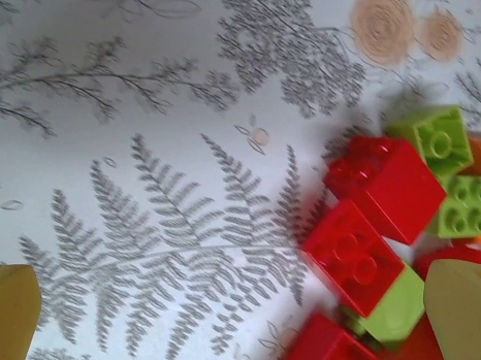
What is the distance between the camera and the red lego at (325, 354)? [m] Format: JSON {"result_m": 0.176}
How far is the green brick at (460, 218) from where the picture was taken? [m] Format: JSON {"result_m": 0.201}
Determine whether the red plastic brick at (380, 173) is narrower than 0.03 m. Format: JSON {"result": false}
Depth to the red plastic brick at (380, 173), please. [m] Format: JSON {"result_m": 0.172}
